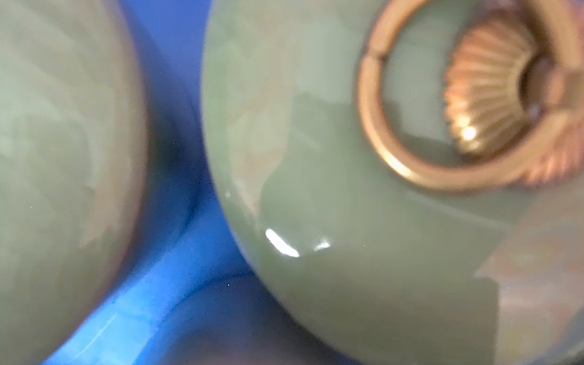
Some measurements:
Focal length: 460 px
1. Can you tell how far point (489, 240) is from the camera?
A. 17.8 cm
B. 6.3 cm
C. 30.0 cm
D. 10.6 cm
B.
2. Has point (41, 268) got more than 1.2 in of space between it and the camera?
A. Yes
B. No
A.
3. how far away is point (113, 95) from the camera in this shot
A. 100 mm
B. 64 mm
B.
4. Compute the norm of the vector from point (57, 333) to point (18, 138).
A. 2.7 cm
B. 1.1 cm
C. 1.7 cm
A.
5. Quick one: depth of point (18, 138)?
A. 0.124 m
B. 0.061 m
B.
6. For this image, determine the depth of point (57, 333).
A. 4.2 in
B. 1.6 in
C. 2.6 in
C.
